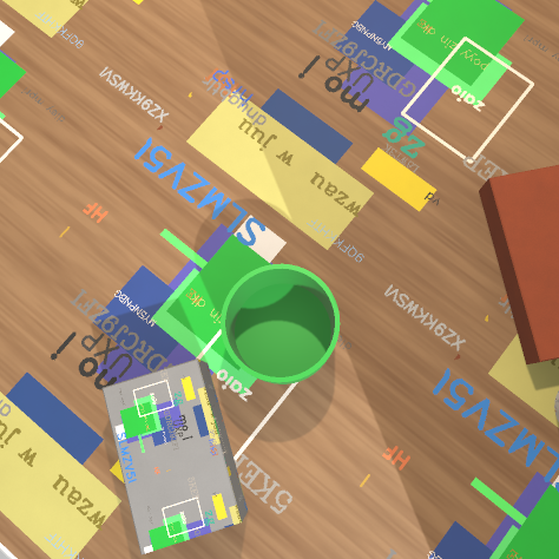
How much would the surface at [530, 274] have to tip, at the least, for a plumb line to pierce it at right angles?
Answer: approximately 0°
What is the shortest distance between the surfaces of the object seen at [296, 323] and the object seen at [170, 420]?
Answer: approximately 20 mm
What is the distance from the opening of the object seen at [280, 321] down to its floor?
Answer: approximately 45 mm
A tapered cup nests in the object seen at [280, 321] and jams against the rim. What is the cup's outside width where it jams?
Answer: approximately 69 mm
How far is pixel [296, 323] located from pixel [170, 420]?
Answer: approximately 108 mm
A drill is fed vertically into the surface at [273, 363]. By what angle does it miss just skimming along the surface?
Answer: approximately 90°
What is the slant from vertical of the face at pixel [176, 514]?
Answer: approximately 90°
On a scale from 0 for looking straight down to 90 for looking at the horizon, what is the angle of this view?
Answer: approximately 12°
